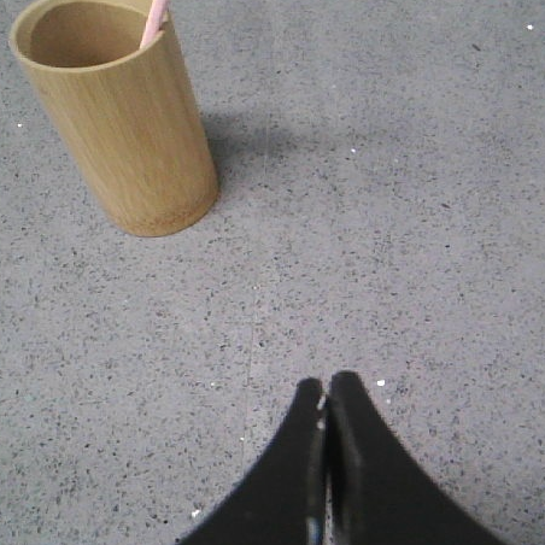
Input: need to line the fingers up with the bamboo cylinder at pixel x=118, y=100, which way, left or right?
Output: left
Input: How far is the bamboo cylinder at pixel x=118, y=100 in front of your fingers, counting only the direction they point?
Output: Still 8 inches.
